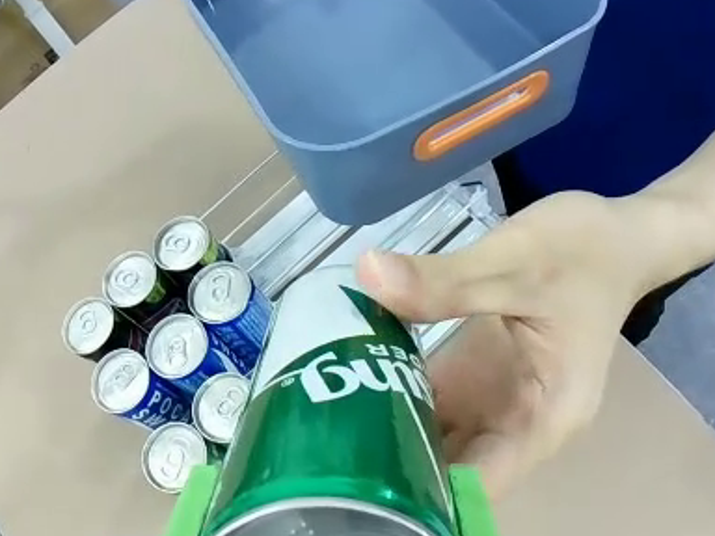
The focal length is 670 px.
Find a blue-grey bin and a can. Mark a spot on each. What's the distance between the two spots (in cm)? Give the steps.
Blue-grey bin: pixel (403, 25), depth ≈ 43.1 cm
Can: pixel (229, 304), depth ≈ 50.7 cm
Offset in the image plane ≈ 23.0 cm
Depth offset = 50.7 − 43.1 = 7.6 cm
Straight-line distance = √(offset in the image plane² + depth offset²) = √(23.0² + 7.6²) = 24.2 cm
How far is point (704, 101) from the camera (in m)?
0.438
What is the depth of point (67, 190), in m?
0.772
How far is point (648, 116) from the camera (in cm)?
49.4
